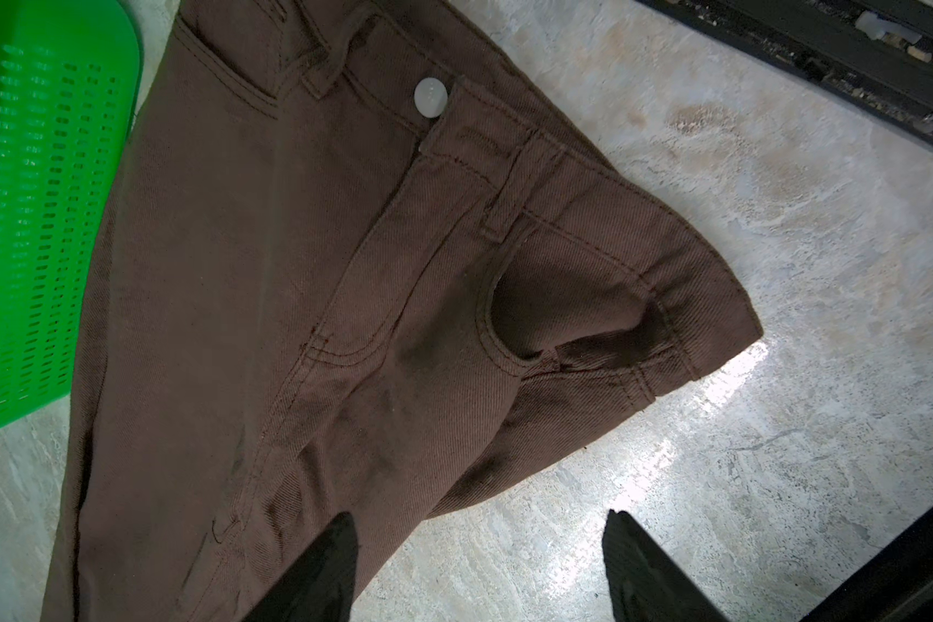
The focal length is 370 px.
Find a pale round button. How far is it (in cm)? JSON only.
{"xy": [429, 94], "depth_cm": 18.2}
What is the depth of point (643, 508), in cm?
20.9
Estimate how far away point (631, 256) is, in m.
0.18
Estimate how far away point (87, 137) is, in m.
0.23
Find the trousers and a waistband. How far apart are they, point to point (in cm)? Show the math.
Trousers: pixel (390, 301), depth ≈ 20.2 cm
Waistband: pixel (390, 44), depth ≈ 18.4 cm
Difference across the image ≈ 11.9 cm
Depth difference = 20.2 − 18.4 = 1.8 cm
Distance = √(difference across the image² + depth difference²) = √(11.9² + 1.8²) = 12.0 cm
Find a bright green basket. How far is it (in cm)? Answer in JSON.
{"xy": [48, 58], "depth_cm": 19.8}
